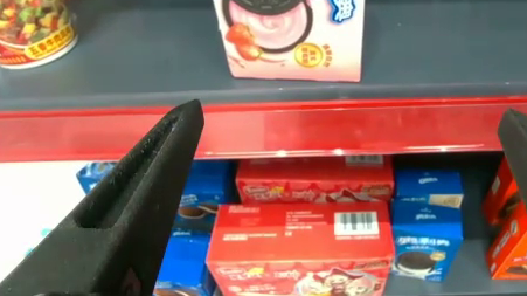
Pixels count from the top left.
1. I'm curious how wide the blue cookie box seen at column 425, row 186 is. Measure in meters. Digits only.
0.05
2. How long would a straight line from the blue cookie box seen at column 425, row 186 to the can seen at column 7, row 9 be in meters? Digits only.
0.47
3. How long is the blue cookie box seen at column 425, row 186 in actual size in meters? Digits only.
0.09
